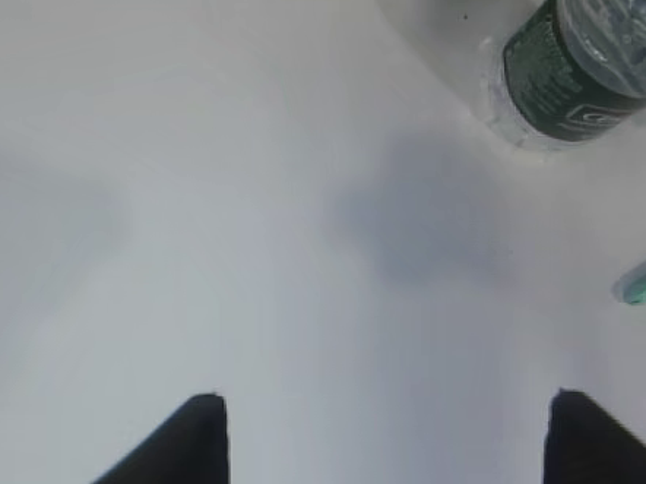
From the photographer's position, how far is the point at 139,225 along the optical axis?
1.001ft

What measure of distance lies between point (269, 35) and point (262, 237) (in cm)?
9.1

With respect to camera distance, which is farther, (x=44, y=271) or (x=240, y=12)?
(x=240, y=12)

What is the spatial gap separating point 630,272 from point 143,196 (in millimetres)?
221

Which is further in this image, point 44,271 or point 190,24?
point 190,24

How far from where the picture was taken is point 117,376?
0.968 feet

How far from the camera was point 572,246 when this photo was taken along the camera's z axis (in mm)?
326

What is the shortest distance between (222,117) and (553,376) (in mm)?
185

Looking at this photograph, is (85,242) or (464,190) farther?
(464,190)

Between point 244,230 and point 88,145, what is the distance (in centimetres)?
7.2

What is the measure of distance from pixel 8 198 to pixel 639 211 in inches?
10.91

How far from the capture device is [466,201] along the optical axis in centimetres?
32.3

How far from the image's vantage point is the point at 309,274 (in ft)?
1.017

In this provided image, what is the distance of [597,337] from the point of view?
1.050ft

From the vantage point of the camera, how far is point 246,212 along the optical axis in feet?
1.020

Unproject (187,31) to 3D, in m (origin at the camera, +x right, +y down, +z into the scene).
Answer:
(-0.058, -0.091, 0.320)

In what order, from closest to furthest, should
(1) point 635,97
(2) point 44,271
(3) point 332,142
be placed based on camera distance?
(1) point 635,97 → (2) point 44,271 → (3) point 332,142

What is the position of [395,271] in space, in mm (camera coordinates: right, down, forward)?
(32, 13, 314)

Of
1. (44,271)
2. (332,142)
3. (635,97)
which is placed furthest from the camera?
(332,142)

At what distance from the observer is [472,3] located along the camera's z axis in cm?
33.8

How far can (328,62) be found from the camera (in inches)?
12.82

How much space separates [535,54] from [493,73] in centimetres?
4.8

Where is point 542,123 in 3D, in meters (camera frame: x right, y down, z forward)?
(0.091, -0.049, 0.295)
